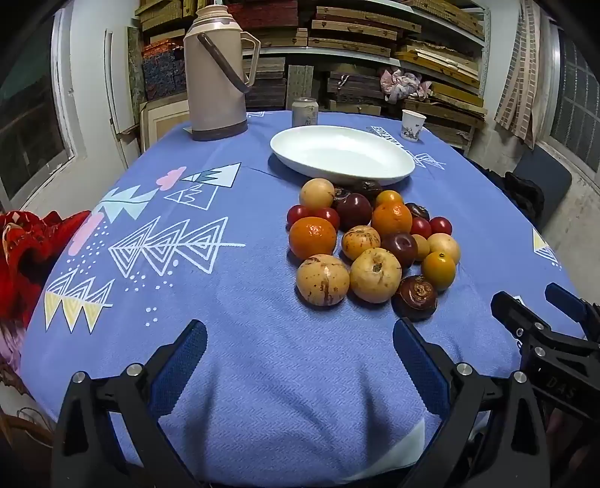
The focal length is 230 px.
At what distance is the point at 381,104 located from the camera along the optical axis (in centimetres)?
124.4

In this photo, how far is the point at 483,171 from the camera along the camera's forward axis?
3.372ft

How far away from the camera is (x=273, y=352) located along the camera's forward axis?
0.161 meters

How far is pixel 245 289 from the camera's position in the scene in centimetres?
20.1

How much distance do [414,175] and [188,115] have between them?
142.0cm

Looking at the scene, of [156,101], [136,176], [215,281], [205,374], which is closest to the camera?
[205,374]

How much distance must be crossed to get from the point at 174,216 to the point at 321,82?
1.629 meters

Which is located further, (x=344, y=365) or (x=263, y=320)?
(x=263, y=320)

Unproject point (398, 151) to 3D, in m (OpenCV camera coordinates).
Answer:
(0.192, -0.206, 0.395)

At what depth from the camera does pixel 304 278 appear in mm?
182

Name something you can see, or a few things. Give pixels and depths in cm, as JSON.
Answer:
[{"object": "paper cup", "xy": [413, 124], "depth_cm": 51.1}, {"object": "tall beige thermos", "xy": [217, 75], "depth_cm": 38.4}, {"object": "empty white oval plate", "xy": [341, 155], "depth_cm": 40.9}, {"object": "drink can", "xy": [304, 112], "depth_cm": 46.5}]

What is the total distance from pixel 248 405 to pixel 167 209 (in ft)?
0.917

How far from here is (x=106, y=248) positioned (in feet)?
0.751

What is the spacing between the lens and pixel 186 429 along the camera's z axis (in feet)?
0.363

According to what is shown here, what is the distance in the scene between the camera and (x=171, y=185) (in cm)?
33.7

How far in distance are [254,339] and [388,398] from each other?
4.35 inches

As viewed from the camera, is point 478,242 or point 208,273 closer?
point 208,273

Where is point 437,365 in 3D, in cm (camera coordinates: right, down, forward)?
(5.1, 4.1, 6.8)
